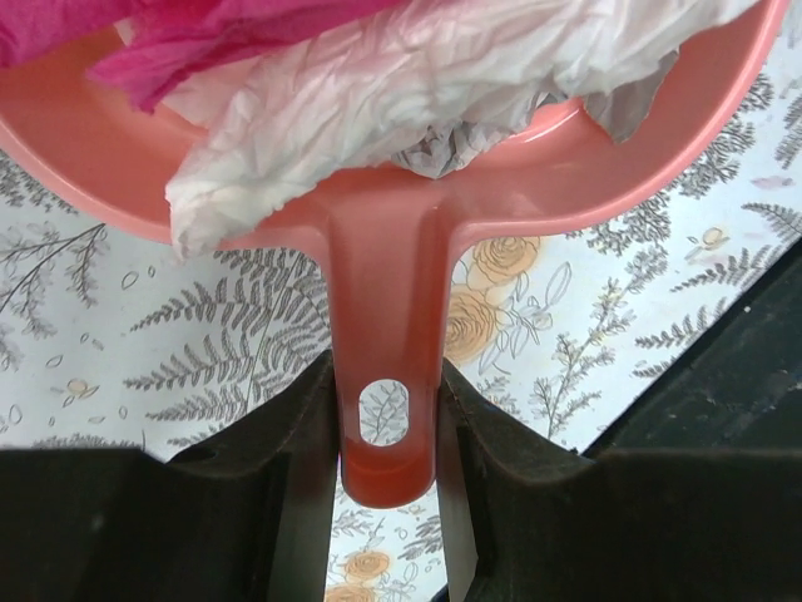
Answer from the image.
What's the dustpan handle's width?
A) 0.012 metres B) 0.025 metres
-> B
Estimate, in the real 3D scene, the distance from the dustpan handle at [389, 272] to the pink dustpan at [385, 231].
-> 0.009 metres
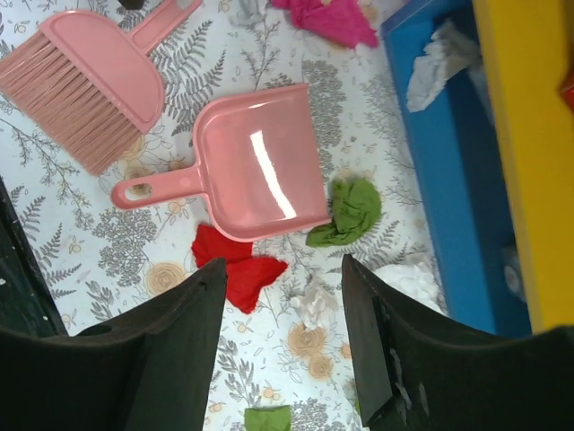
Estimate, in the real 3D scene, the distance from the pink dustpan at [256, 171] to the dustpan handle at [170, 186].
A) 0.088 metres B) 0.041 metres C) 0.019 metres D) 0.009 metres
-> A
